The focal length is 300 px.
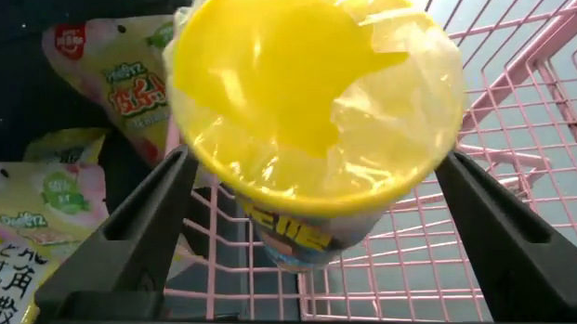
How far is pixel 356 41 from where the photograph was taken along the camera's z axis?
0.071 m

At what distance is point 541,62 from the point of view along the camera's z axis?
0.355 m

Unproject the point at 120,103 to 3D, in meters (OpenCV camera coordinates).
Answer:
(-0.174, -0.061, 0.318)

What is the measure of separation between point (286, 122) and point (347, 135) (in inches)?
0.53

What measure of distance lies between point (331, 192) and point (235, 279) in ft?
1.091

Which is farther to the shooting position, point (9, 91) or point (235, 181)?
point (9, 91)

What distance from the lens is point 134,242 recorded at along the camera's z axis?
0.240 ft

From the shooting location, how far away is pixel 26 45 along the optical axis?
306 millimetres

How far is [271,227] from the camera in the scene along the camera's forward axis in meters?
0.140

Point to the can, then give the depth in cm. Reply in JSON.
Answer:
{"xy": [310, 97], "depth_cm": 6.8}

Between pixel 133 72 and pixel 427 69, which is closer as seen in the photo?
pixel 427 69

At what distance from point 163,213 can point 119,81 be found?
27.1 centimetres

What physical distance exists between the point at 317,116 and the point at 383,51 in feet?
0.074

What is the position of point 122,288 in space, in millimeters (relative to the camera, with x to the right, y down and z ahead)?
(-36, 27, 66)

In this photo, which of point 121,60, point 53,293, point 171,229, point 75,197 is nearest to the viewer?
point 53,293

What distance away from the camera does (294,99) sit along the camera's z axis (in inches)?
2.66

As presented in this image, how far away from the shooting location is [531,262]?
7.0 centimetres

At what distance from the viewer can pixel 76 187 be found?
218 millimetres
